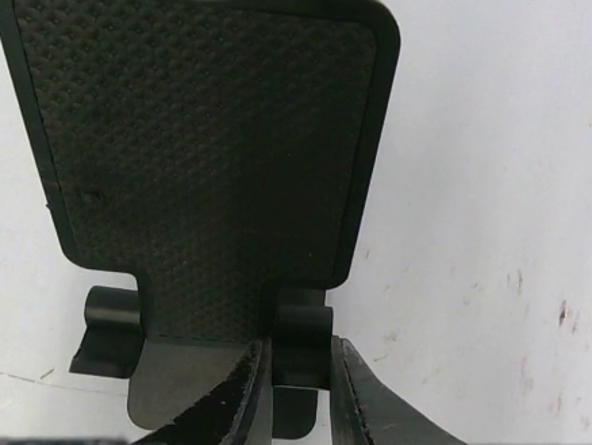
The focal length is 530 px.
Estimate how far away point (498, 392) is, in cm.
20.8
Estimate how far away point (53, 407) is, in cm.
19.6
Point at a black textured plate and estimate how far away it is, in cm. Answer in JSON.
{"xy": [202, 110], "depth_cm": 9.8}
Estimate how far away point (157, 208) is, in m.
0.115
